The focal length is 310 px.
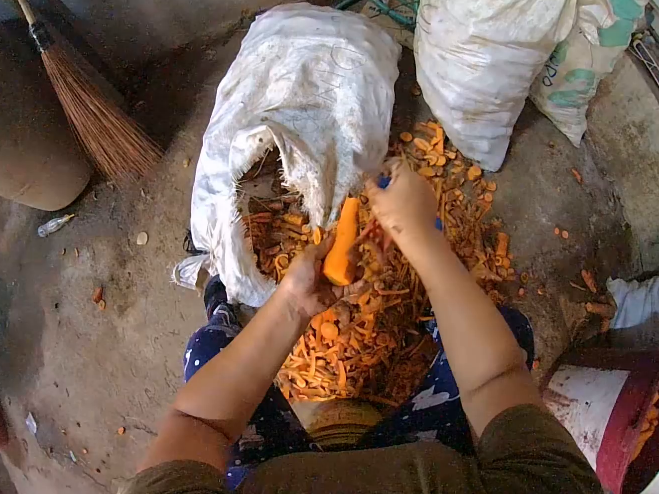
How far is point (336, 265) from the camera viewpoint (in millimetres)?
373

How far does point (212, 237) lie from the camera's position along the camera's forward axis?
2.793ft

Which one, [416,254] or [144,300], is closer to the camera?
[416,254]

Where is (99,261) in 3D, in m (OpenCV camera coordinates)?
(-0.856, 0.064, 0.915)

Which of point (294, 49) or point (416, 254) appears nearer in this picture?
point (416, 254)

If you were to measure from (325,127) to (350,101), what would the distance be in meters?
0.107

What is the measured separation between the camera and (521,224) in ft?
2.921

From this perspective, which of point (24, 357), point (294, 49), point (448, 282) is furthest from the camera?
point (24, 357)

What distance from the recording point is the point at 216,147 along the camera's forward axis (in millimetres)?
837

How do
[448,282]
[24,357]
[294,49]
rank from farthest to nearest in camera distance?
1. [24,357]
2. [294,49]
3. [448,282]

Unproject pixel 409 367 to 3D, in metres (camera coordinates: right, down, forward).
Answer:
(0.225, 0.329, 0.775)

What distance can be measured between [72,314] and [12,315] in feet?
1.829

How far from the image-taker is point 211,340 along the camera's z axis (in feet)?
1.364

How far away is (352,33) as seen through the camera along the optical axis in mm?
752

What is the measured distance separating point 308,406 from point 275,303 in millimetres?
608

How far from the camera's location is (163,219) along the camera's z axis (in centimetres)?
93.9

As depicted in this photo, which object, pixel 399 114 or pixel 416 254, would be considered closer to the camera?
pixel 416 254

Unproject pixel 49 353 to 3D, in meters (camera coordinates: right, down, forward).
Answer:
(-1.186, 0.489, 0.842)

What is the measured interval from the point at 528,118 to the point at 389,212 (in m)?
1.089

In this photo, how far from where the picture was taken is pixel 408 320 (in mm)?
732

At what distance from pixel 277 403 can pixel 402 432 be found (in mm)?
202

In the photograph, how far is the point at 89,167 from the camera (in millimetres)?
949

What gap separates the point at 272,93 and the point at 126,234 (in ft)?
2.335
